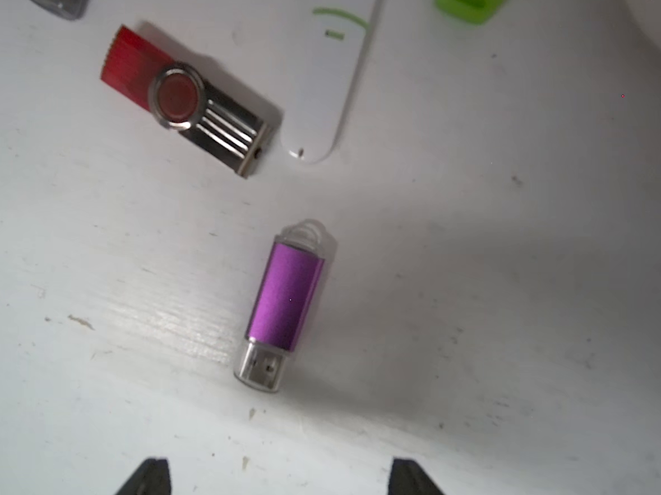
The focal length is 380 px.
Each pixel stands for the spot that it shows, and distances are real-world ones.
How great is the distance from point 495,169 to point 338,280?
5.4 centimetres

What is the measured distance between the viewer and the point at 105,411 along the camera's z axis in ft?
0.409

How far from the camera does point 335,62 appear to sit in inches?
4.52

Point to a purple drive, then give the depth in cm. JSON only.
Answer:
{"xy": [287, 294], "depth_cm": 11.7}

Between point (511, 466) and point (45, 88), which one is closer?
point (45, 88)

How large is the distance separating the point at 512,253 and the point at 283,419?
88 millimetres

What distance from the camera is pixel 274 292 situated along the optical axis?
117 millimetres

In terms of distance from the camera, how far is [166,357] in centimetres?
12.3

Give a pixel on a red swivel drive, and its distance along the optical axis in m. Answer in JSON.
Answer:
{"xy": [182, 100], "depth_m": 0.108}

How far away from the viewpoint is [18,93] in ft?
0.363

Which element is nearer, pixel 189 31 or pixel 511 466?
pixel 189 31

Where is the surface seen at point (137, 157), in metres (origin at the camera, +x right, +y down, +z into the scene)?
(-0.063, -0.028, 0.115)

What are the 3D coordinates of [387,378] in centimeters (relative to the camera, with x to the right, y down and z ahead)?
(1.8, 4.0, 12.8)

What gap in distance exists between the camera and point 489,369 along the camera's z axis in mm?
129

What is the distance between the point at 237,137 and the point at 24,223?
0.081 m

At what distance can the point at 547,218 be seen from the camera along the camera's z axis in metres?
0.124

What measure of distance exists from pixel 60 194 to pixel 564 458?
18.5 cm

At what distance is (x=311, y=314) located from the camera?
124 millimetres

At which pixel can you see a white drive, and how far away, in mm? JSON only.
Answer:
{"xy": [336, 48], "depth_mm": 114}
